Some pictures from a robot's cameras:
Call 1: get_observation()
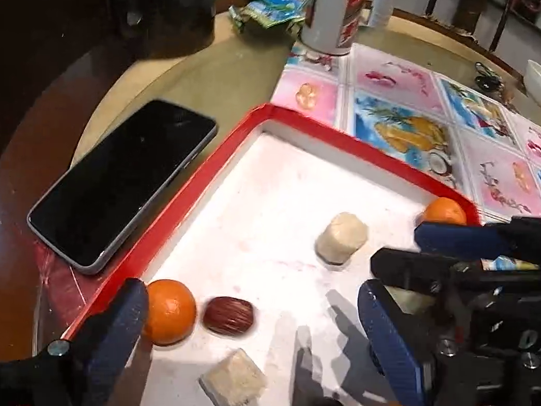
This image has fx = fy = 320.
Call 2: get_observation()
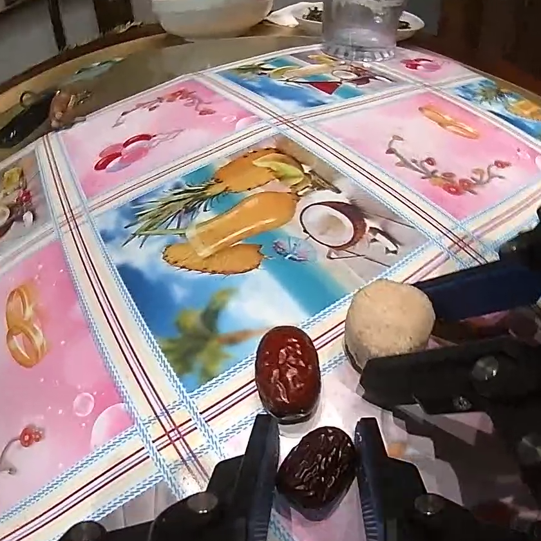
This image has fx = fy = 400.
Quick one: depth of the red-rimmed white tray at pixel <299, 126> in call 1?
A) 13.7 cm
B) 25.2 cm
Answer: B
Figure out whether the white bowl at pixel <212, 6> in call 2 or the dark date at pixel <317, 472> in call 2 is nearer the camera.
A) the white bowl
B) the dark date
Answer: B
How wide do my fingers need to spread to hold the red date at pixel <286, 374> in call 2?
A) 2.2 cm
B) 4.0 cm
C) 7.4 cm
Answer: A
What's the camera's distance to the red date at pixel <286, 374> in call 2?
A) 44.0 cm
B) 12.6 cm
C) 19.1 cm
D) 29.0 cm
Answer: B
